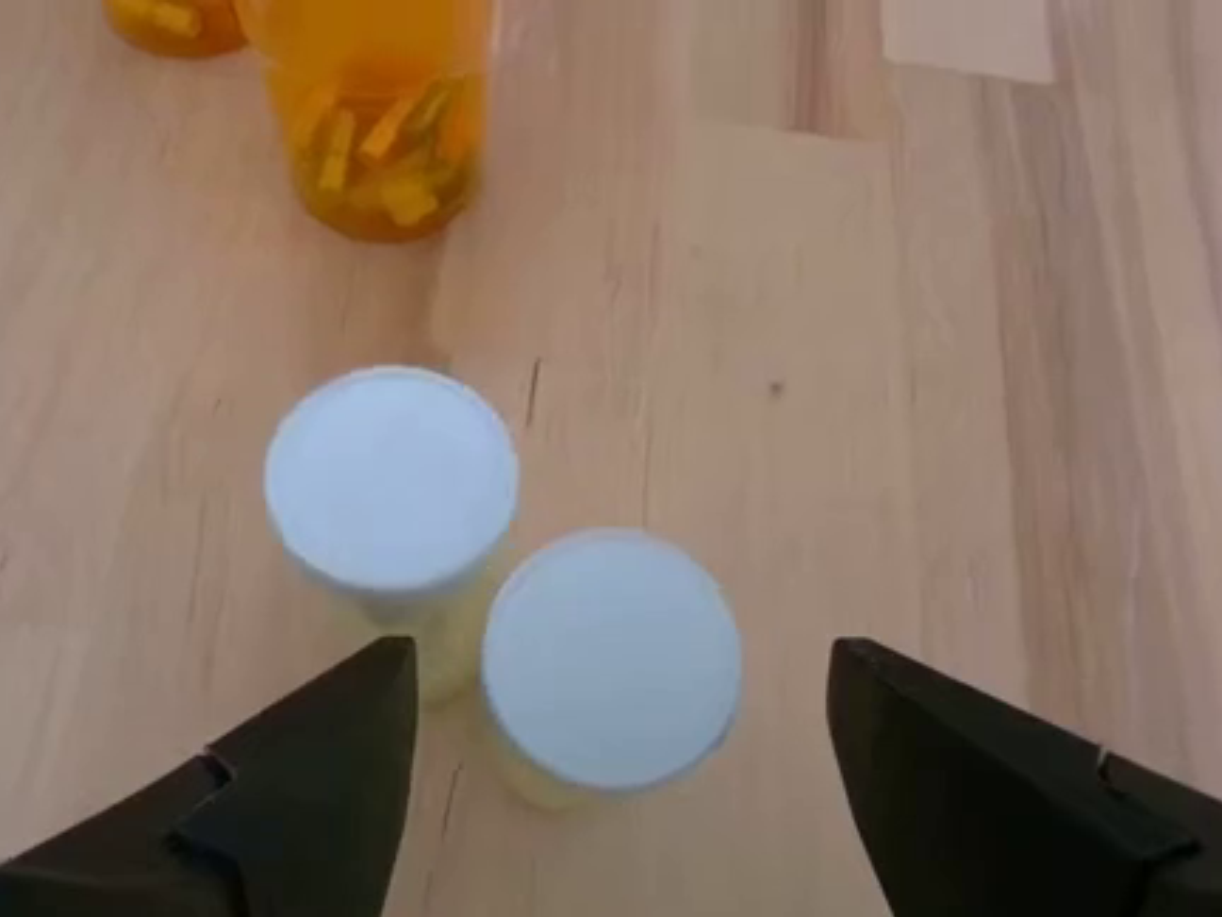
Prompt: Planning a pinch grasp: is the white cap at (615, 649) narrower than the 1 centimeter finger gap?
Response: Nope

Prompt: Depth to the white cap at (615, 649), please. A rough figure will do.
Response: 9 centimeters

